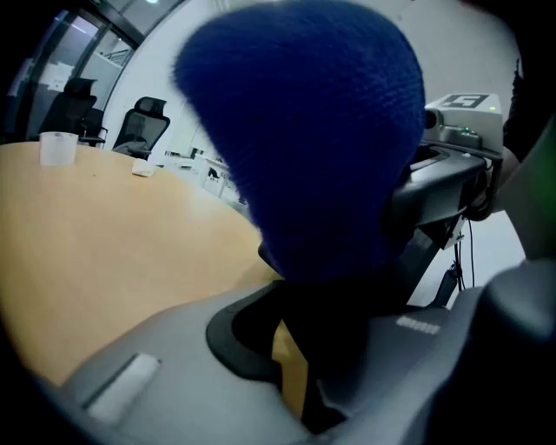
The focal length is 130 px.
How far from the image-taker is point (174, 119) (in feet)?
8.996

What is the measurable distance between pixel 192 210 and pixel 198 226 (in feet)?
0.211

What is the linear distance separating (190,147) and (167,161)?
123.1cm

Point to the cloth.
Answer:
[303,130]

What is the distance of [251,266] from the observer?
198 millimetres

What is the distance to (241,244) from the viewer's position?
24.0cm

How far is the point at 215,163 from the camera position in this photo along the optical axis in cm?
140.4

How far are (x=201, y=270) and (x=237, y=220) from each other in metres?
0.198

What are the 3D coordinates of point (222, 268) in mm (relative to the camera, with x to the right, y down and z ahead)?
(-79, 69, 165)

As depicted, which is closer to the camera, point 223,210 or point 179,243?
point 179,243

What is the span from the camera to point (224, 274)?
15.7 centimetres

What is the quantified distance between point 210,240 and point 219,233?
0.033 m

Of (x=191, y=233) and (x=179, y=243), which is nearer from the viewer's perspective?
(x=179, y=243)

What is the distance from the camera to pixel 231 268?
174mm

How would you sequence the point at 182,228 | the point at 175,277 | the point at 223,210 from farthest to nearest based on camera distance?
1. the point at 223,210
2. the point at 182,228
3. the point at 175,277

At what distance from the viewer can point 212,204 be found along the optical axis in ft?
1.125

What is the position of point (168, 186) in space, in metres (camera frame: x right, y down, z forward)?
(-0.315, -0.089, 0.297)

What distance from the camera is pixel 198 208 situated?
0.936ft
